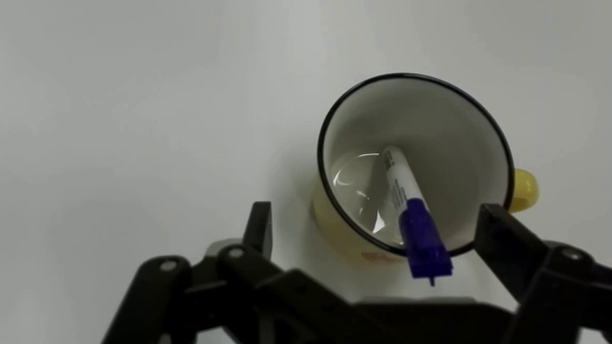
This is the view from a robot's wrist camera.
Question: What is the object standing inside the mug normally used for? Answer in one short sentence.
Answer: It is normally used for writing or marking.

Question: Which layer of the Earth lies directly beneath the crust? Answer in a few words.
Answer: The mantle

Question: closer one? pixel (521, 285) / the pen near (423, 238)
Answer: Pixel (521, 285).

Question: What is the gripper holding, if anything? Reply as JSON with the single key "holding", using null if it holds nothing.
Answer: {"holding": null}

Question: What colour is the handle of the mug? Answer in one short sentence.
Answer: The handle of the mug is yellow.

